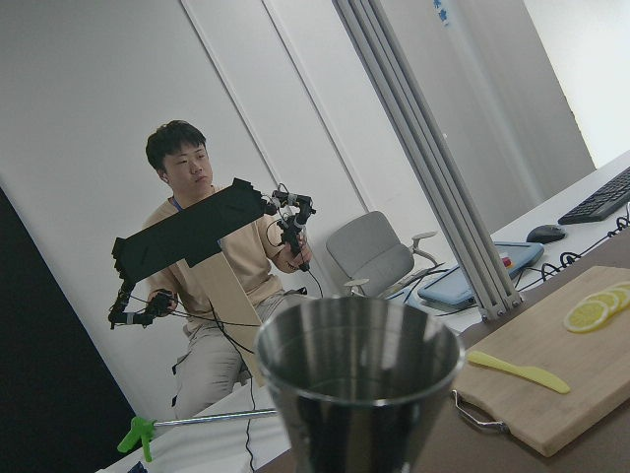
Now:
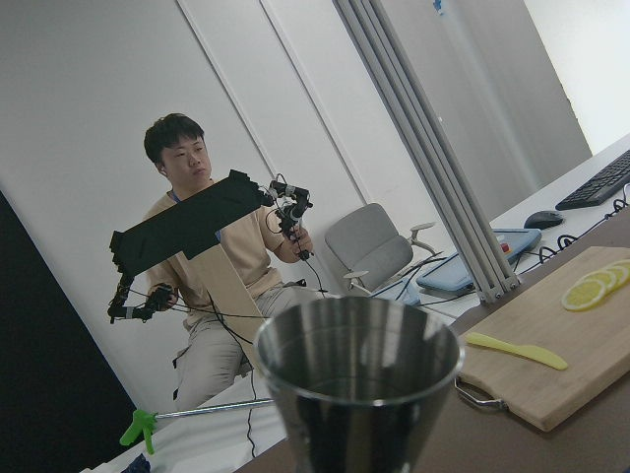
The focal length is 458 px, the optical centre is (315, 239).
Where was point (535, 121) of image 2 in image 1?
[538, 132]
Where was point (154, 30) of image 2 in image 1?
[159, 35]
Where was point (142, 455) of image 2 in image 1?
[140, 463]
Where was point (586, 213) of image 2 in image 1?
[588, 228]
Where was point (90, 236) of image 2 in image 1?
[91, 240]
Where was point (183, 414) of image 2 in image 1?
[182, 422]
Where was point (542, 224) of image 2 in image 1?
[544, 238]
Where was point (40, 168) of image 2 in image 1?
[44, 170]
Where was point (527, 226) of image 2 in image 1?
[529, 240]
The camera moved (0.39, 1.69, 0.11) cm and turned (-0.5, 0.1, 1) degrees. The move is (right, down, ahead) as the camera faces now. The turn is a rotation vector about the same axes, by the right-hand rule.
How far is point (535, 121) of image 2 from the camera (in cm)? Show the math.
Same point in image 1: (538, 132)
Lens distortion: small
With the camera's turn undone = (538, 132) rotated by (0.5, -0.1, -1) degrees = (536, 124)
Parallax in y = 124 - 121 = 3 px, too small to triangulate
Estimated depth ≈ 250.1 cm
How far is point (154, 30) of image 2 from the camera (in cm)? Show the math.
Same point in image 1: (159, 35)
Lens distortion: small
With the camera's turn undone = (159, 35) rotated by (0.5, -0.1, -1) degrees = (154, 33)
Parallax in y = 33 - 30 = 3 px, too small to triangulate
Estimated depth ≈ 241.5 cm
